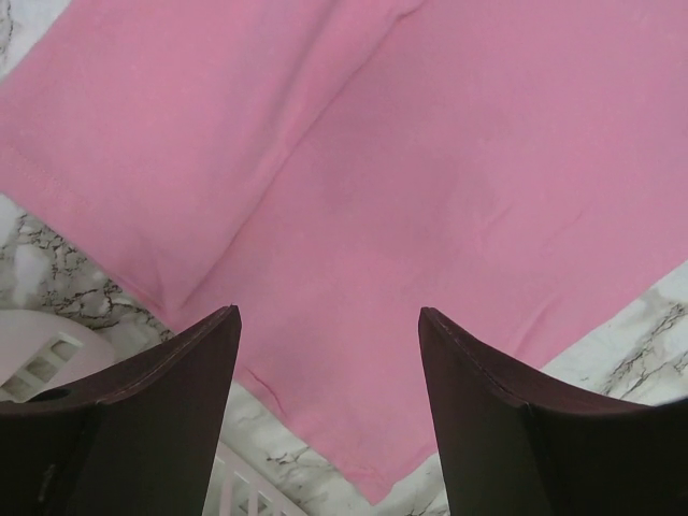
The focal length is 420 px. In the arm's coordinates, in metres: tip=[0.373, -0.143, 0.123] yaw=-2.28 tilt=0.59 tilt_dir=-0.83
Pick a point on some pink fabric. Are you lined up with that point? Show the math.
Pink fabric: pixel (492, 176)
Going straight down, the gripper lands at: (322, 244)
Offset right in the picture ≈ 0.099 m
Offset up in the picture ≈ 0.039 m
Picture right, in the arm's axes = (cos(yaw), sin(yaw)) = (cos(-2.28), sin(-2.28)) = (-0.651, -0.759)
Picture up, in the arm's axes = (-sin(yaw), cos(yaw)) = (0.759, -0.651)
Move = offset right * picture right + offset up * picture up = 0.099 * (-0.651, -0.759) + 0.039 * (0.759, -0.651) = (-0.035, -0.101) m
Goal = tip + move = (0.373, -0.143) + (-0.035, -0.101) = (0.338, -0.244) m
Distance to move = sqrt((-0.035)^2 + (-0.101)^2) = 0.107 m
Lined up (within 0.02 m)? 0.107 >= 0.02, so no
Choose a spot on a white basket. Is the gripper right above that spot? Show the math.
White basket: pixel (48, 352)
Going straight down, the gripper lands at: (322, 244)
Offset right in the picture ≈ -0.141 m
Offset up in the picture ≈ -0.043 m
Picture right, in the arm's axes = (cos(yaw), sin(yaw)) = (cos(-2.28), sin(-2.28)) = (-0.651, -0.759)
Picture up, in the arm's axes = (-sin(yaw), cos(yaw)) = (0.759, -0.651)
Move = offset right * picture right + offset up * picture up = -0.141 * (-0.651, -0.759) + (-0.043) * (0.759, -0.651) = (0.059, 0.135) m
Goal = tip + move = (0.373, -0.143) + (0.059, 0.135) = (0.432, -0.008) m
Distance to move = sqrt(0.059^2 + 0.135^2) = 0.147 m
Lined up (within 0.02 m)? 0.147 >= 0.02, so no
